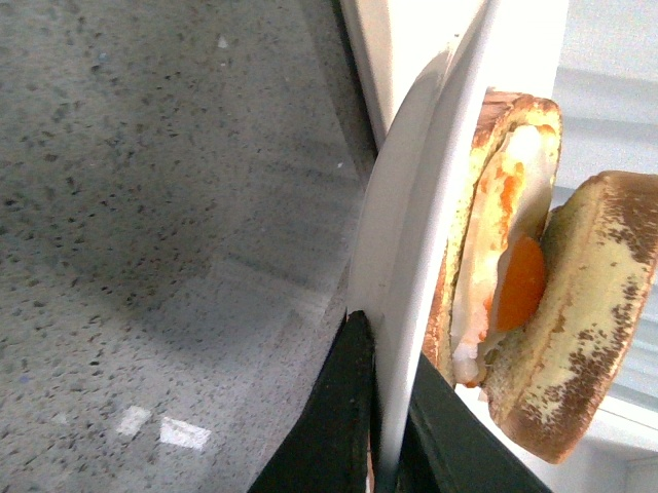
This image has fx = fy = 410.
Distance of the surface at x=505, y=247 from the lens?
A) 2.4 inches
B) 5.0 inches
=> B
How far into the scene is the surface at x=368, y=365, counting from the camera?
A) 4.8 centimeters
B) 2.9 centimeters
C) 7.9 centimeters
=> C
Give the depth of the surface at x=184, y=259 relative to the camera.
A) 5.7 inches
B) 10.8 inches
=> A
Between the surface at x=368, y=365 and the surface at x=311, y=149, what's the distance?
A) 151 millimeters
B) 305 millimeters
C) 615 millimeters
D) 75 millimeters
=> A
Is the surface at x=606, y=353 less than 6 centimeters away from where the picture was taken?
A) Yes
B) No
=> B
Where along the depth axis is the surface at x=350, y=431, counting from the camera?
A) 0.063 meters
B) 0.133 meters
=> A
